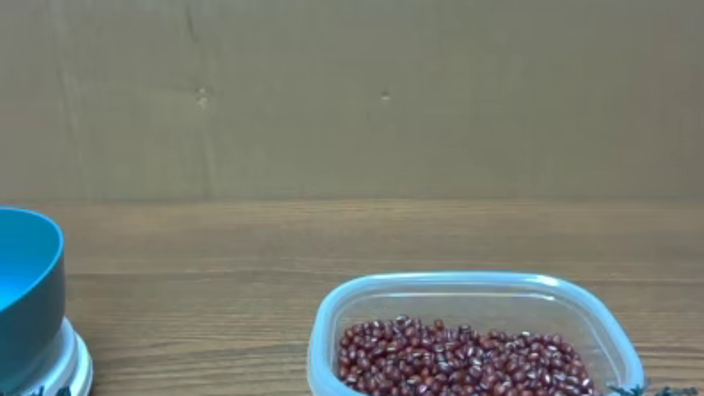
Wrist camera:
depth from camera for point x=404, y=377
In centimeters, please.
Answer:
30.1 centimeters.
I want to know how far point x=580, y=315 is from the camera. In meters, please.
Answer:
0.322 meters.
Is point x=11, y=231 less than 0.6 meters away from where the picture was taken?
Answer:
Yes.
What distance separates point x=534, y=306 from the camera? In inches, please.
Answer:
13.5 inches.
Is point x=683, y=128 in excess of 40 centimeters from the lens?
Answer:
Yes.
